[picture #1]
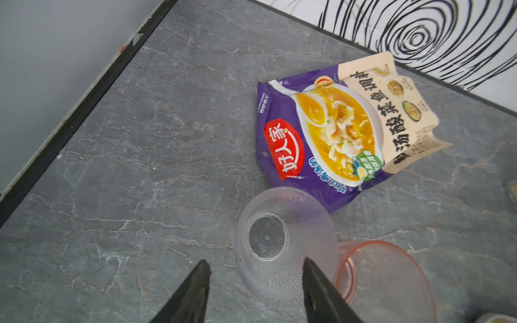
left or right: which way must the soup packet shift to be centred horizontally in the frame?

Left

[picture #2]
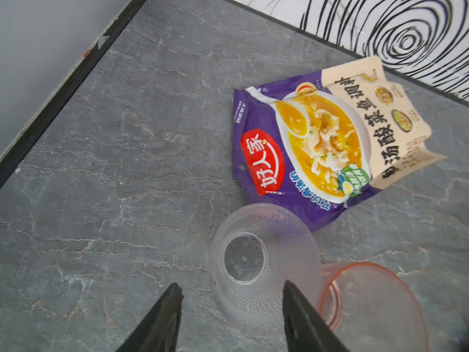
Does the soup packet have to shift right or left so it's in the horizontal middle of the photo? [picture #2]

Left

